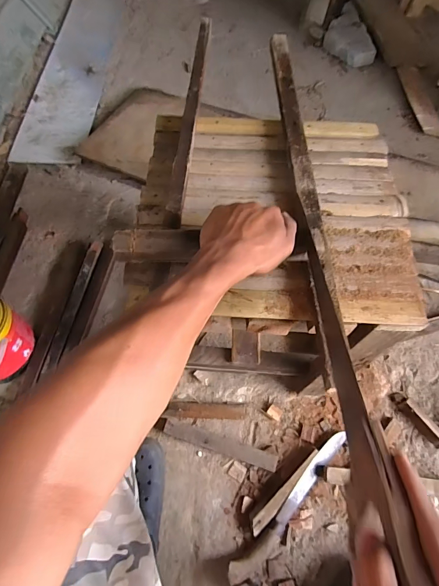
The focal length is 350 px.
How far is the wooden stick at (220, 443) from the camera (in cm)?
72.5
